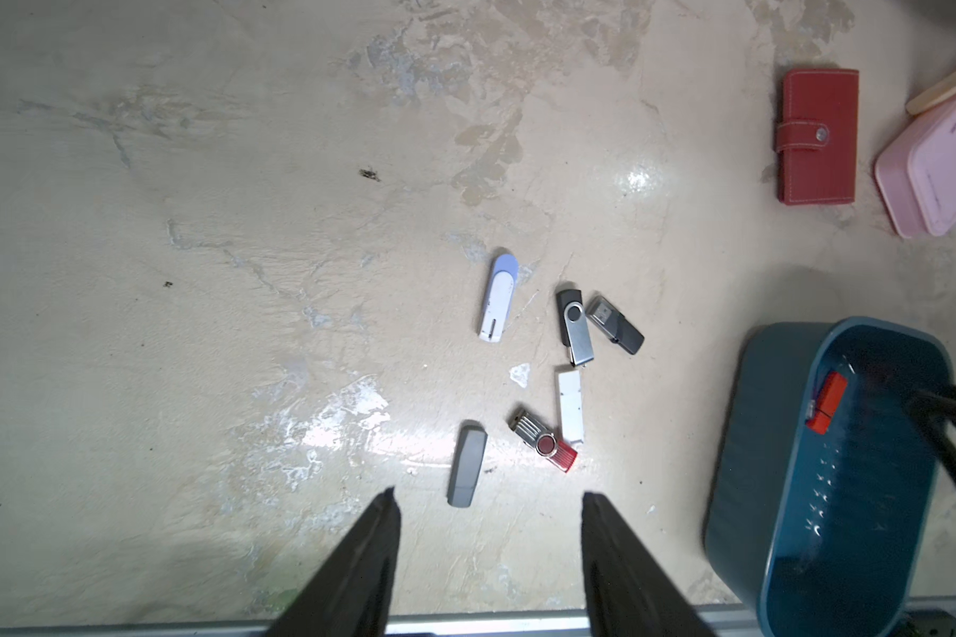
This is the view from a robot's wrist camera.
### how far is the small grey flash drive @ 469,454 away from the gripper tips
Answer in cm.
16.6 centimetres

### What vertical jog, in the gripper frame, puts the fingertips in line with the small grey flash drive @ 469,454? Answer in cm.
down: 11.2 centimetres

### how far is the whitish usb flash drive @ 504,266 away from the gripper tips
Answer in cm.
17.8 centimetres

